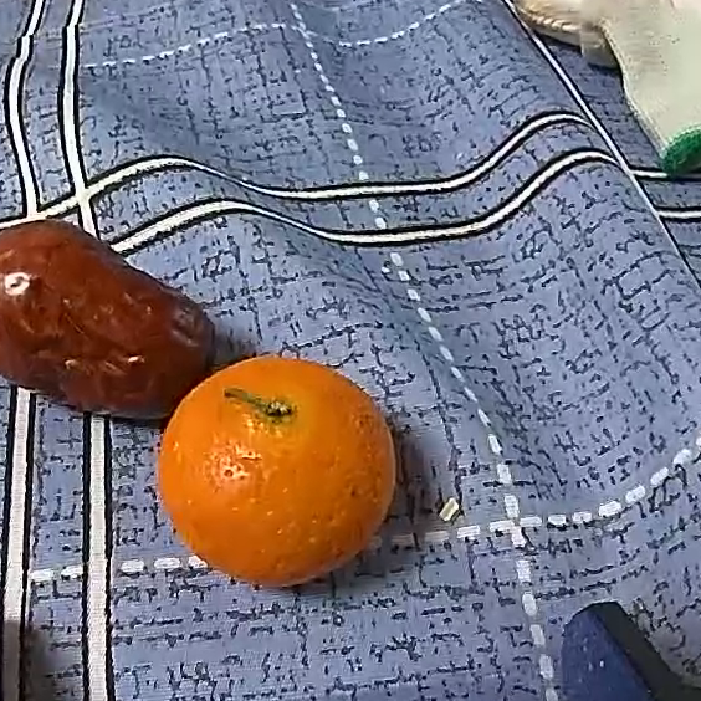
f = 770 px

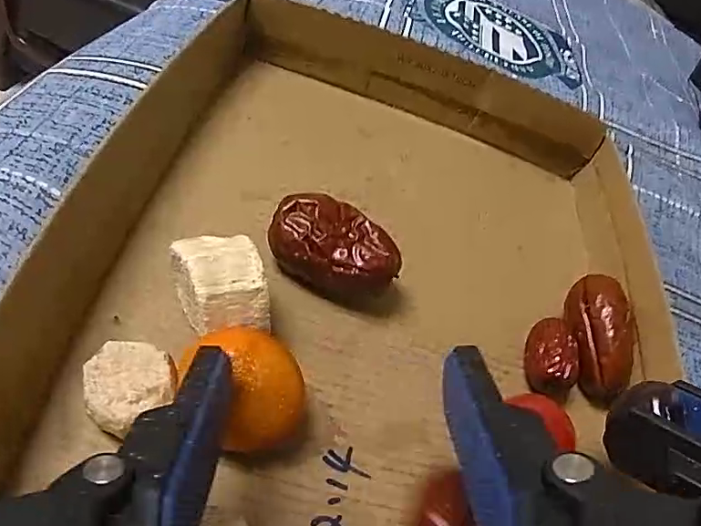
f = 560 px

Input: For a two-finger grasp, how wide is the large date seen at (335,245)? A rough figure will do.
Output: 30 mm
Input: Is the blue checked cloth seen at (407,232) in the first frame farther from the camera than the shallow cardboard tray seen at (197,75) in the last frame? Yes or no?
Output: no
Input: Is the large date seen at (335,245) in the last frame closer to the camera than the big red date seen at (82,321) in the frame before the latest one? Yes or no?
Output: no
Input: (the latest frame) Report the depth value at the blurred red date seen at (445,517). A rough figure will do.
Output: 131 mm
